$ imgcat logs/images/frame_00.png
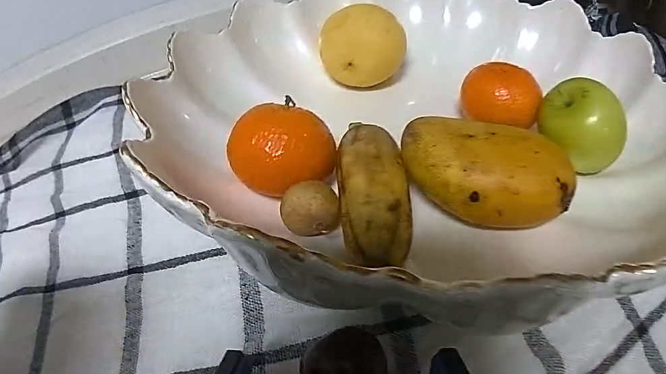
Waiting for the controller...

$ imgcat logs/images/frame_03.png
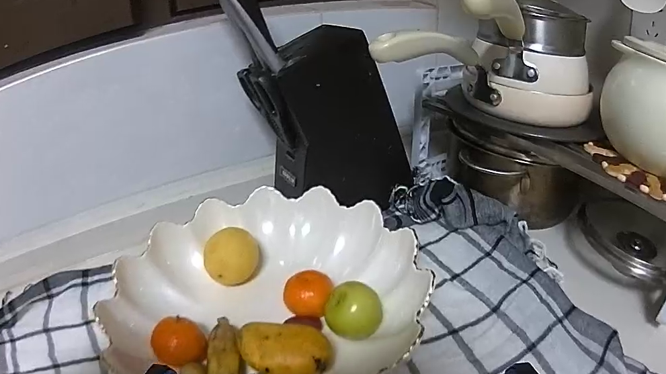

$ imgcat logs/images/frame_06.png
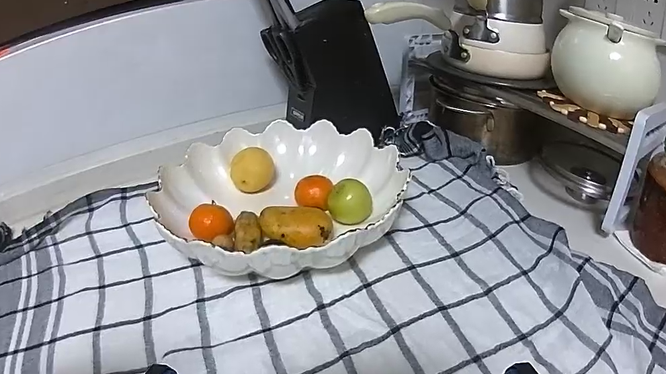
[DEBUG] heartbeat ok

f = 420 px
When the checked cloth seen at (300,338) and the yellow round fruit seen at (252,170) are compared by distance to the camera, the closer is the checked cloth.
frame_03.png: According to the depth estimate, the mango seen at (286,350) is three hundred six millimetres from the camera.
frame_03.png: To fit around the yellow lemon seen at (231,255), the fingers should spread fifty-eight millimetres.
